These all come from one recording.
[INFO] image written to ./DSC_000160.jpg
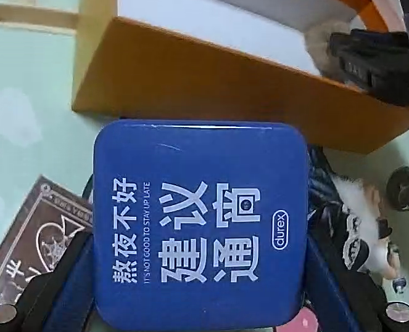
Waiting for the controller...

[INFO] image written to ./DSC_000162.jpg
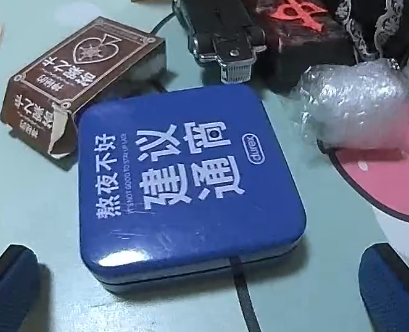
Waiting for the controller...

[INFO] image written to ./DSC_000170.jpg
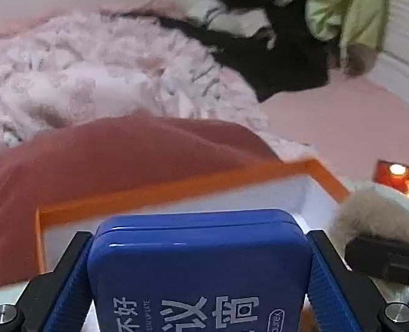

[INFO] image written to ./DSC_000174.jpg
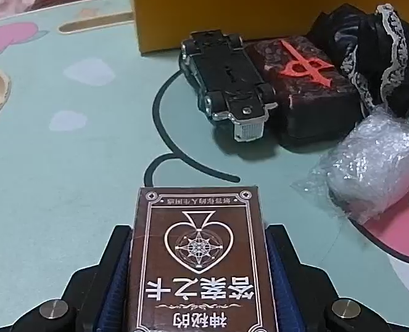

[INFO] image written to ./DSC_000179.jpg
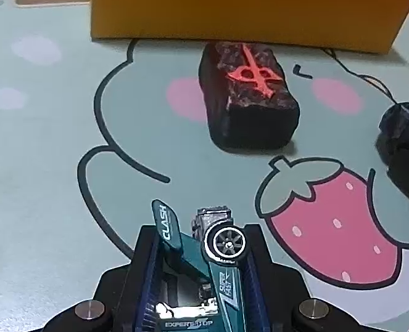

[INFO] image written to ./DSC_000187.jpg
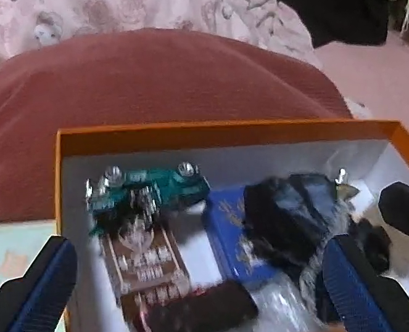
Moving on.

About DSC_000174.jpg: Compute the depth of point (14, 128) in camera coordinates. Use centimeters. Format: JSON {"estimate_cm": 17.3}
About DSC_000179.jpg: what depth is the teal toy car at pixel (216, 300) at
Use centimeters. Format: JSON {"estimate_cm": 9.7}
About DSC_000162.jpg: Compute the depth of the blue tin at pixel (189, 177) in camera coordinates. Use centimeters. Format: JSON {"estimate_cm": 11.0}
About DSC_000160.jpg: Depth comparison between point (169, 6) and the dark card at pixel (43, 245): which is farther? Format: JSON {"estimate": "point (169, 6)"}
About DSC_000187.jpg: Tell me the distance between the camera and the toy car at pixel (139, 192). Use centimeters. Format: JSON {"estimate_cm": 19.8}
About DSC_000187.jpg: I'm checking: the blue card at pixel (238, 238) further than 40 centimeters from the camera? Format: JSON {"estimate": false}
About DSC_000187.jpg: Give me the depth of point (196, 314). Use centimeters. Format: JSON {"estimate_cm": 16.3}
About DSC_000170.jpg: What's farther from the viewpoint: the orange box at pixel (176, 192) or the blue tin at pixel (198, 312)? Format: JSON {"estimate": "orange box"}
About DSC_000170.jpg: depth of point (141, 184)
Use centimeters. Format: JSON {"estimate_cm": 32.4}
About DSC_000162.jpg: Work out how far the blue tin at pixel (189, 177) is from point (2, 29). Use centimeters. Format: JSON {"estimate_cm": 16.1}
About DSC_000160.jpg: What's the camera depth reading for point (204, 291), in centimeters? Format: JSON {"estimate_cm": 10.1}
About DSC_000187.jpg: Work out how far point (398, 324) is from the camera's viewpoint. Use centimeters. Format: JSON {"estimate_cm": 7.0}
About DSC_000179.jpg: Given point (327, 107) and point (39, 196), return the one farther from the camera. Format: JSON {"estimate": "point (327, 107)"}
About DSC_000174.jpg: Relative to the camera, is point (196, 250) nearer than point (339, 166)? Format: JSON {"estimate": true}
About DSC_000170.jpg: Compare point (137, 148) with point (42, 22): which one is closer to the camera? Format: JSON {"estimate": "point (137, 148)"}
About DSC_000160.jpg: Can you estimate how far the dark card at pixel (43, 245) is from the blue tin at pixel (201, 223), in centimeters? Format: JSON {"estimate_cm": 6.4}
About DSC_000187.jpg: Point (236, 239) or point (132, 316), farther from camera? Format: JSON {"estimate": "point (236, 239)"}
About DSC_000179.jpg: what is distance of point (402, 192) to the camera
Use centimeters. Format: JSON {"estimate_cm": 18.0}
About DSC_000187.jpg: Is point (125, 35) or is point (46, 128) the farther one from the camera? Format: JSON {"estimate": "point (125, 35)"}
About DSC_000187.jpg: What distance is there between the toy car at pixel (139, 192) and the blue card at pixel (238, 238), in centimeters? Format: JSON {"estimate_cm": 5.8}
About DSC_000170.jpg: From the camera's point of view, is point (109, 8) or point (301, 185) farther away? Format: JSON {"estimate": "point (109, 8)"}
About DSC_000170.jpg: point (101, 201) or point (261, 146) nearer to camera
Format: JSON {"estimate": "point (101, 201)"}
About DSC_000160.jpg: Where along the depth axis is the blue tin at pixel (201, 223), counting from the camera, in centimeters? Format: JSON {"estimate_cm": 10.2}
